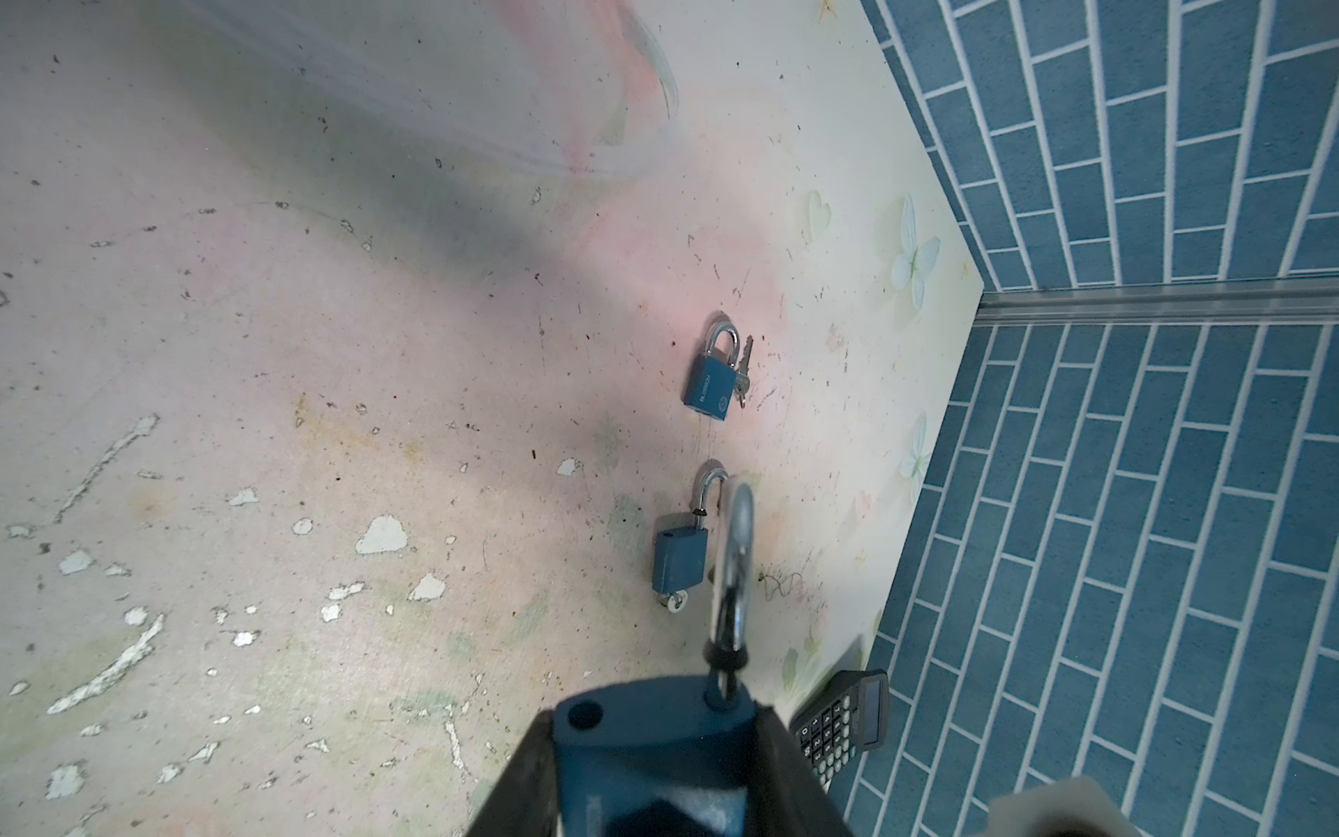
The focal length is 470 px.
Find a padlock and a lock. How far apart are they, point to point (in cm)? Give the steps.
Padlock: at (713, 376), depth ~ 32.6 cm
Lock: at (681, 545), depth ~ 33.5 cm
Offset across the image ~ 11.3 cm
Depth offset = 33.5 - 32.6 = 0.9 cm
Straight-line distance = sqrt(offset across the image**2 + depth offset**2) = sqrt(11.3**2 + 0.9**2) = 11.3 cm
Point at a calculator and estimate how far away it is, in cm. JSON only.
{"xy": [839, 727], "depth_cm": 55.5}
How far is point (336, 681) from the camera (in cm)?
22.3
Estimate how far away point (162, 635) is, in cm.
18.1
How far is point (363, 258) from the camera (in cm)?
19.9
